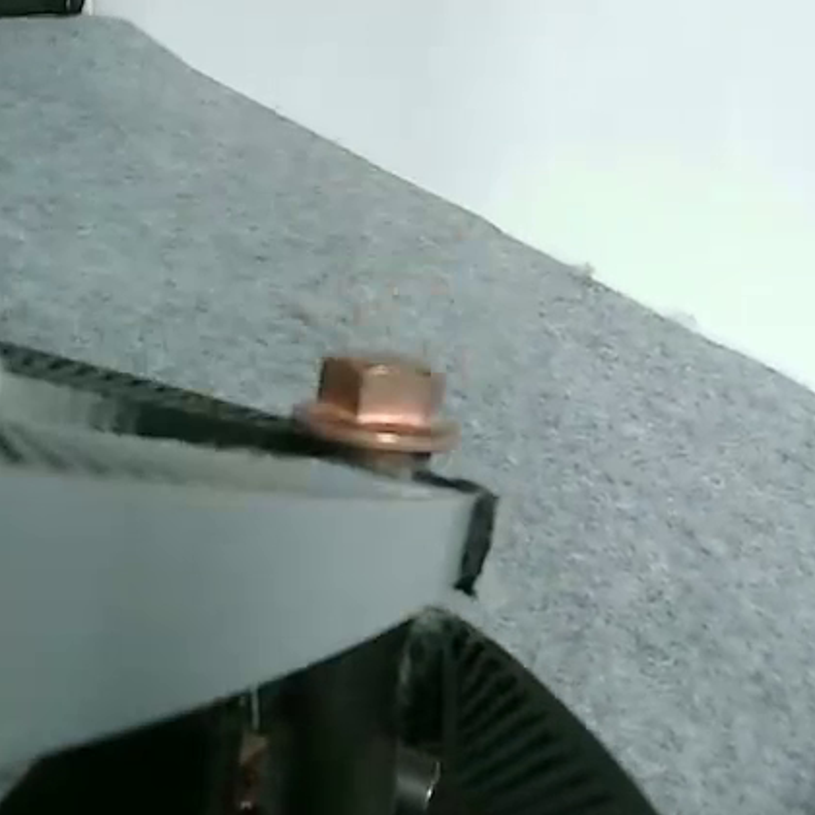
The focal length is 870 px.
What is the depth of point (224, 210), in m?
0.47
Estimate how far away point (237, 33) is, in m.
0.61
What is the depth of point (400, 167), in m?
0.56
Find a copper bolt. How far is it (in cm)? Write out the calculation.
Pixel: (375, 402)
Endpoints: (376, 356), (376, 451)
Apparent size = 451 − 356 = 95 px
Real size ≈ 1.1 cm
Depth = focal length × real size / apparent size = 870 × 1.1 / 95 = 10.1 cm
